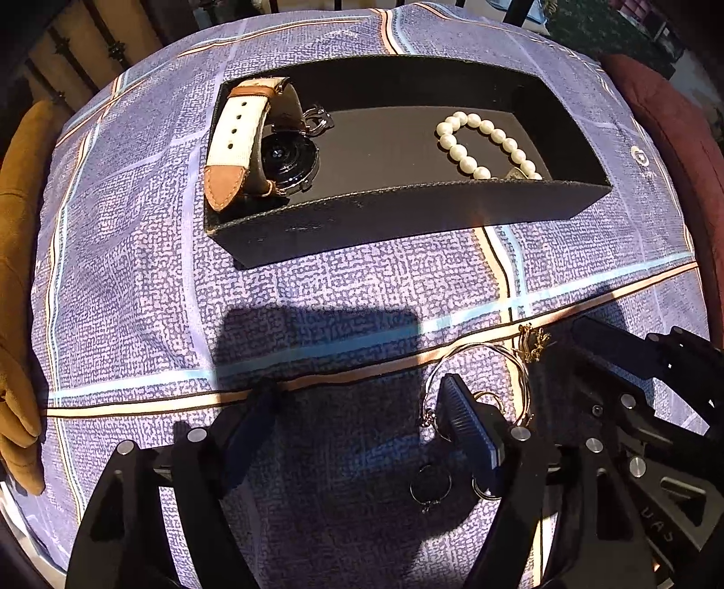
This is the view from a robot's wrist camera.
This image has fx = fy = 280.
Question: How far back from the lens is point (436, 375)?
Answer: 11.5 cm from the camera.

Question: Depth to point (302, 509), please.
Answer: Maybe 9.7 cm.

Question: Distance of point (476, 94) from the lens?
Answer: Roughly 13.4 cm.

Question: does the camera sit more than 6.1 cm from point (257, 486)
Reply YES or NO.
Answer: YES

